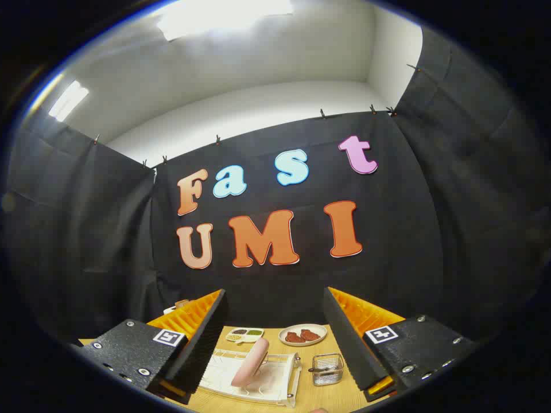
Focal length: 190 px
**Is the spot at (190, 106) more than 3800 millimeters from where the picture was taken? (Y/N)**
N

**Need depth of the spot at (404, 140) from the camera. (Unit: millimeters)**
About 833 millimeters

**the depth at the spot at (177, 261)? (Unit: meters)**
About 0.947 meters

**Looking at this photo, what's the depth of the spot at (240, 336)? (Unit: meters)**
About 0.571 meters

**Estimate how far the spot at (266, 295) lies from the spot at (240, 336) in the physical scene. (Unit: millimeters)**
About 265 millimeters

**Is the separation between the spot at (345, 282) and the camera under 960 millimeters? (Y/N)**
Y

